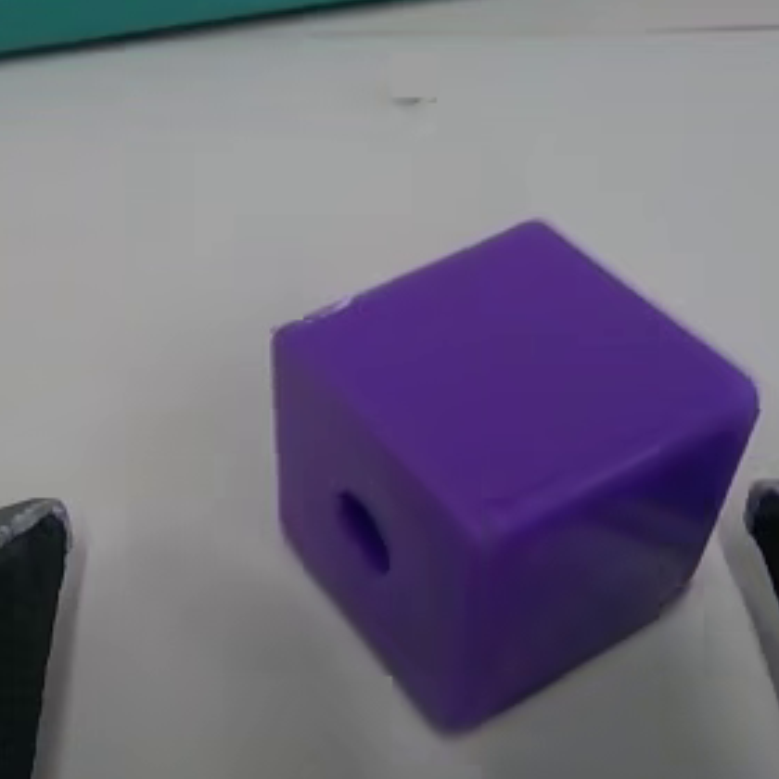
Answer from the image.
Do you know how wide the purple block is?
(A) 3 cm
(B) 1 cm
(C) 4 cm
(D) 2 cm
C
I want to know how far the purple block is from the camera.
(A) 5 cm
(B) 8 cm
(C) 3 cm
B
